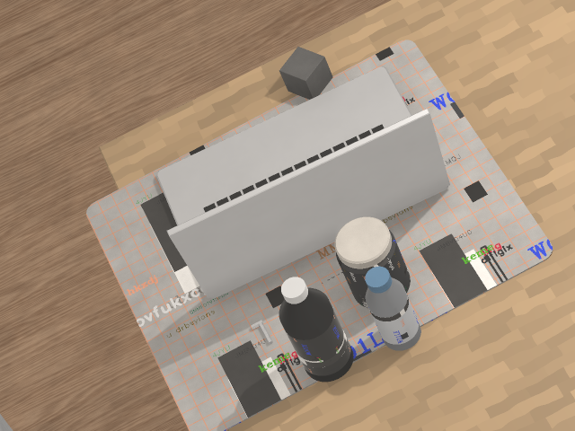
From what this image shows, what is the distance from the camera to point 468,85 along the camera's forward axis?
2.763 metres

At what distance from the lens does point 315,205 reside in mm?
2557

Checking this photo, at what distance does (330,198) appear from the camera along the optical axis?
255.8 cm

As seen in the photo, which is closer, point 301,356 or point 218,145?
point 301,356

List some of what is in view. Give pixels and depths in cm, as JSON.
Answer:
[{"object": "bottle", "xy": [314, 331], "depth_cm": 246.0}, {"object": "laptop", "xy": [305, 193], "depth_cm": 251.9}]

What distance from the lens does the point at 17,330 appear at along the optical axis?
3.950 metres

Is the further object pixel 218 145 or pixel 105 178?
pixel 105 178

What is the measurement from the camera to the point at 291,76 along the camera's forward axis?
279.9cm

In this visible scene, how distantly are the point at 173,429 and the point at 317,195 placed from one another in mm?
1275

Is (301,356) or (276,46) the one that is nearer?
(301,356)

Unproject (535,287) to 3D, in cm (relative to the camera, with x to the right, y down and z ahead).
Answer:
(30.6, 8.9, 254.6)

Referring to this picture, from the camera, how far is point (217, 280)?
2628 millimetres

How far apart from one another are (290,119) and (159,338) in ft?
1.185

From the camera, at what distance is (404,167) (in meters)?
2.566

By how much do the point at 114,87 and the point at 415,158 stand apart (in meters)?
1.782

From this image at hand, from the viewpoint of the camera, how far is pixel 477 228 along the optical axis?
262.0cm

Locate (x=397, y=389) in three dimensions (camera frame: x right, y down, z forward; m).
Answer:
(0.134, 0.212, 2.516)

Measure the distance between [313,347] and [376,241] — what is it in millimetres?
152
